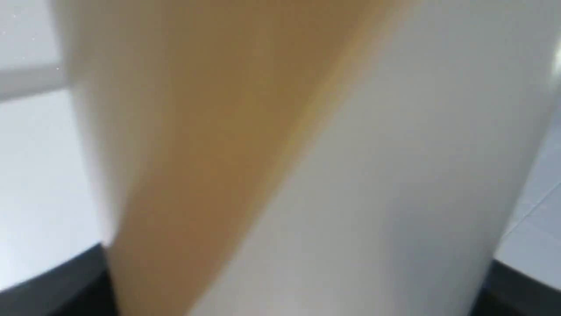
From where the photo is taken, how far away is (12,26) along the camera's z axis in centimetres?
24.8

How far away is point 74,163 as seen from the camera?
412 millimetres

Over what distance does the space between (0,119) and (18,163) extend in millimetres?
62

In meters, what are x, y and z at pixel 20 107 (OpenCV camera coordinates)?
(-0.196, -0.031, 0.297)

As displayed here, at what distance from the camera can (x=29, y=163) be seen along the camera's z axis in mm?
347

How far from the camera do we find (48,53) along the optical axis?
28.8cm

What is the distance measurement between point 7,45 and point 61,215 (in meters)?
0.261

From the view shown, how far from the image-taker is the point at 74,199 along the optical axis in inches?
18.13

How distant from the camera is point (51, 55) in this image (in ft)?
0.956

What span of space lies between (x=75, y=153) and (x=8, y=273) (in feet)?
0.527

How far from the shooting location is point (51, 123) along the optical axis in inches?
13.38

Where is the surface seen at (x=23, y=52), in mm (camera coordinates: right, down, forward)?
(-175, -65, 267)

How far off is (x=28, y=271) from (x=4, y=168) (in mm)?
208

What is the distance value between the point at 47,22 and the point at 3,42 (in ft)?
0.106

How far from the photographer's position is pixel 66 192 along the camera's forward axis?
436 millimetres

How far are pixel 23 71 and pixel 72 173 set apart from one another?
17.0 cm

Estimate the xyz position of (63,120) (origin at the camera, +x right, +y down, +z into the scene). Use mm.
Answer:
(-194, -26, 352)

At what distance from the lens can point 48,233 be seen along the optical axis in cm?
45.8
